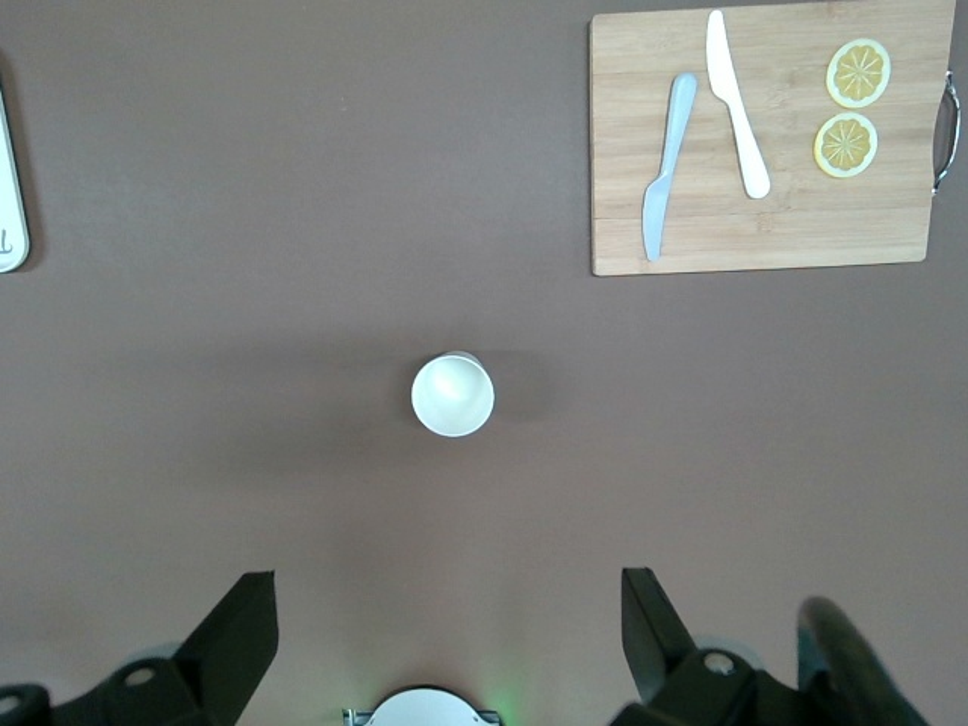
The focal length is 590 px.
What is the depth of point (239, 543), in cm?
66.1
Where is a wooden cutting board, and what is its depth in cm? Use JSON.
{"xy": [787, 212], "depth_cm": 57.1}
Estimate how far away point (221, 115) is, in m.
0.57
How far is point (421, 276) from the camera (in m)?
0.60
